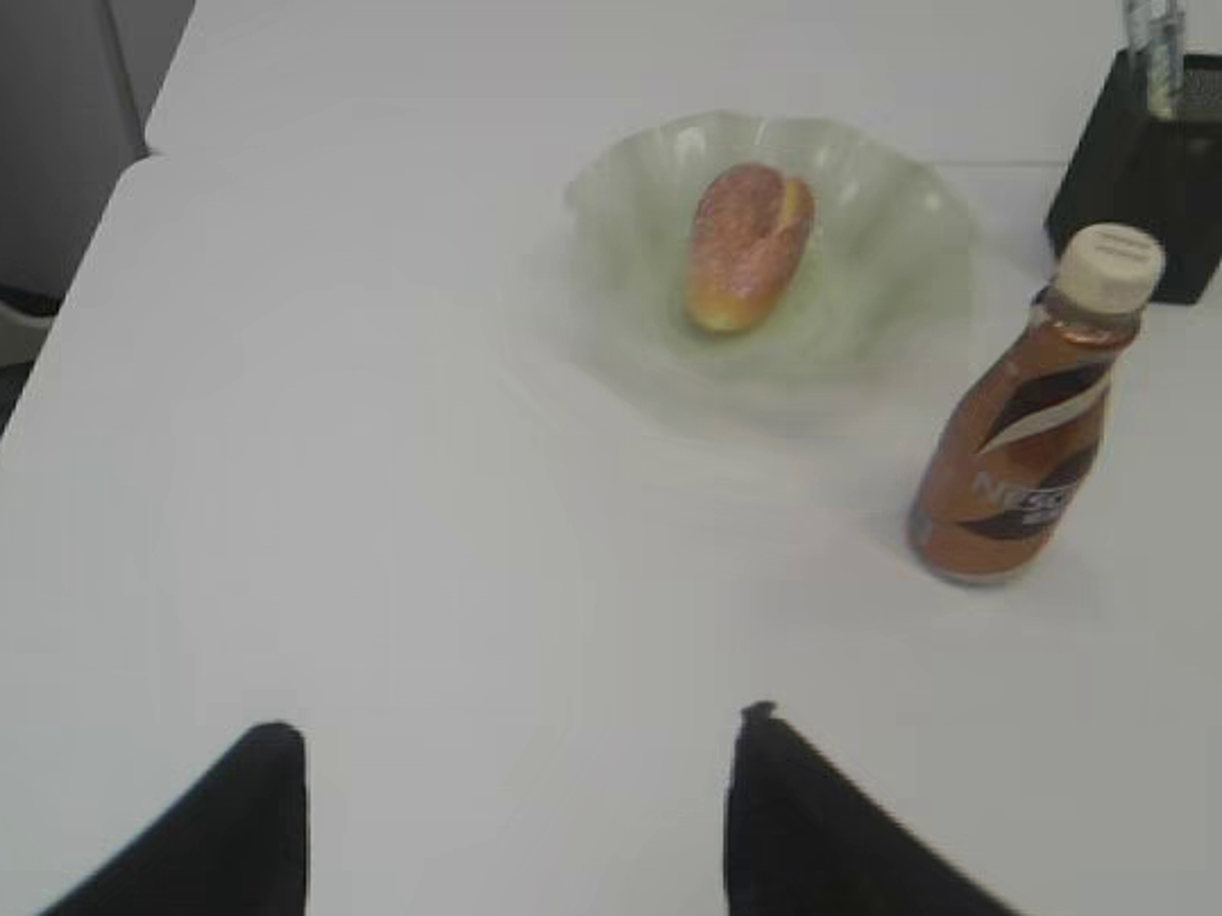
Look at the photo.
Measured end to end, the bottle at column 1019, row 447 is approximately 16.2 cm.
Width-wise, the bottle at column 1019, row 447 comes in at 4.8 cm.
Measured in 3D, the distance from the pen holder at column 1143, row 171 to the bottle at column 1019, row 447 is 22.1 cm.
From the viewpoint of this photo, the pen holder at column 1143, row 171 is 55.5 cm away.
